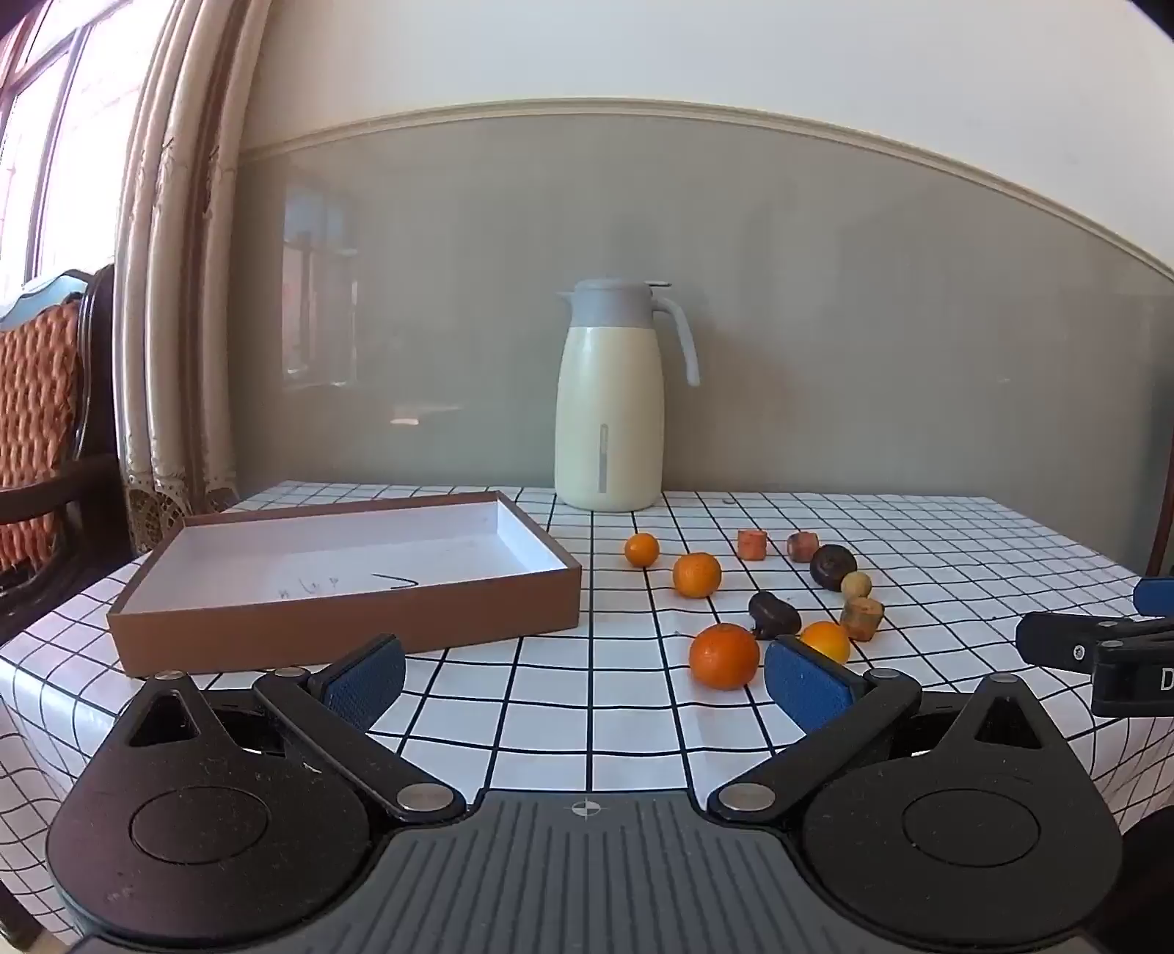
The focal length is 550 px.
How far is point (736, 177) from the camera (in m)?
0.67
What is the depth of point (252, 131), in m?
0.64
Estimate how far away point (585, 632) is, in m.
0.38
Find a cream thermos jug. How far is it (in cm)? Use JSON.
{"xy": [610, 401], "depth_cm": 61.8}
